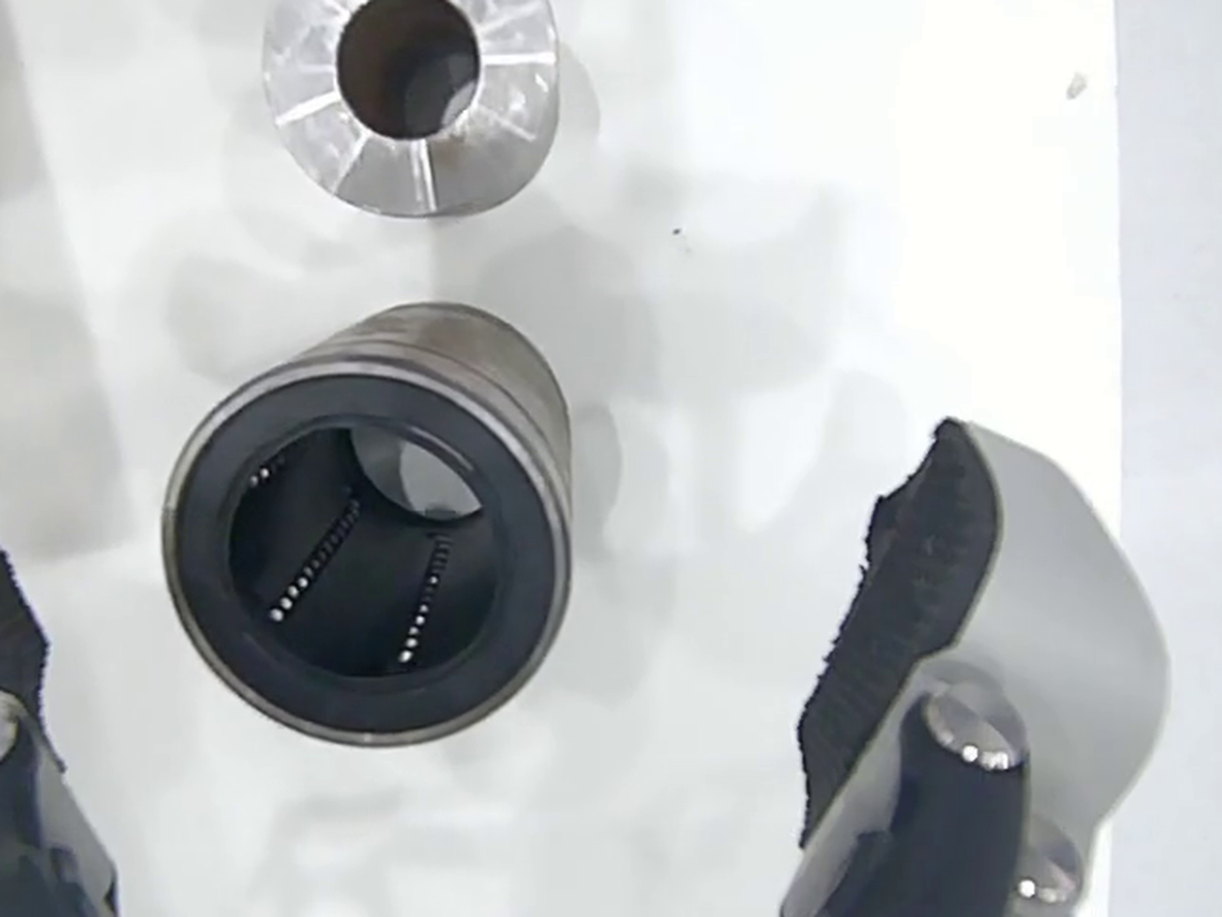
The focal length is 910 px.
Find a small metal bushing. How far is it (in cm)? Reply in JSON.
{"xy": [410, 38], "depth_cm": 12.0}
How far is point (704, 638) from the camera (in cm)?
18.0
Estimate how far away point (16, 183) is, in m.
0.174
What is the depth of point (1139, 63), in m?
0.650
